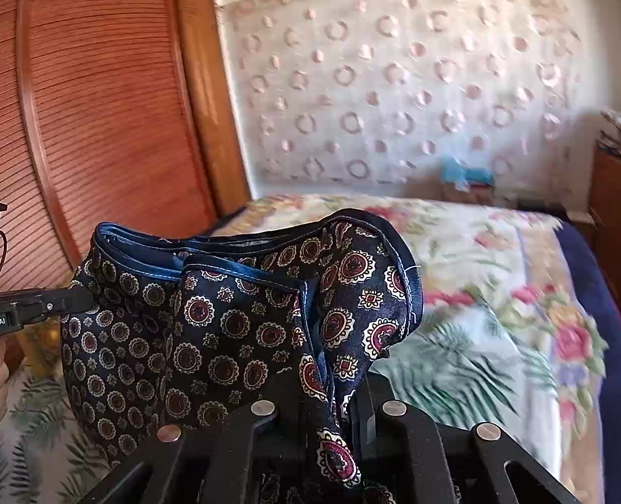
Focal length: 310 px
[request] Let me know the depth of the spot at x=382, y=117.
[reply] ~5.6ft
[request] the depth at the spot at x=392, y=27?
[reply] ~4.6ft
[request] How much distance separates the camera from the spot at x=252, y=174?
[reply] ~7.5ft
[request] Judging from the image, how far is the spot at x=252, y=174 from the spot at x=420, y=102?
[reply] ~4.4ft
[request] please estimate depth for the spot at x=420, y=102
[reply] ~5.2ft
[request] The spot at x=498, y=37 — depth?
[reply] ~3.8ft
